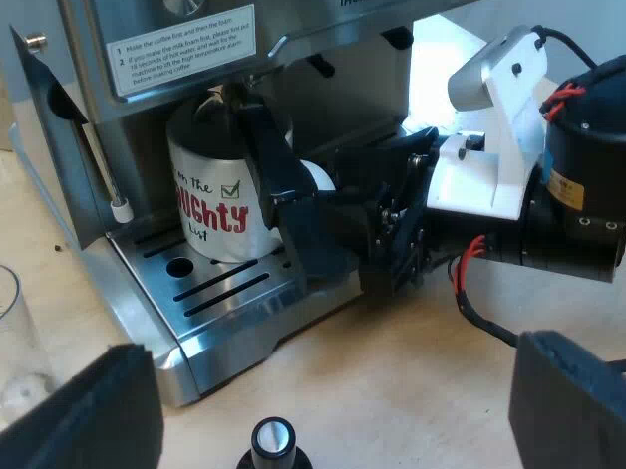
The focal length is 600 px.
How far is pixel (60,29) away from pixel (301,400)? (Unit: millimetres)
~285mm.

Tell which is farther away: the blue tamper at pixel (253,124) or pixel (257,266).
Not in view.

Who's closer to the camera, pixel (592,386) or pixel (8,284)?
Pixel (592,386).

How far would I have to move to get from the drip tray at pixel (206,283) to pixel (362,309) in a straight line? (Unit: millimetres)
~131mm.

